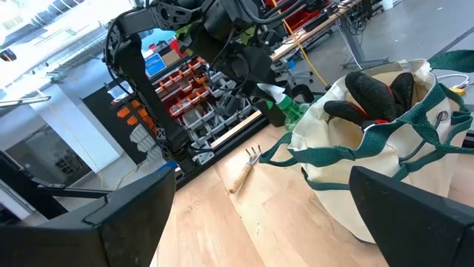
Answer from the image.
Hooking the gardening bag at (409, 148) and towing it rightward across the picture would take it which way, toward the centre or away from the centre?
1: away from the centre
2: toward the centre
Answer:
1
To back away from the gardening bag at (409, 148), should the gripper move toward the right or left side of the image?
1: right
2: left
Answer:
2
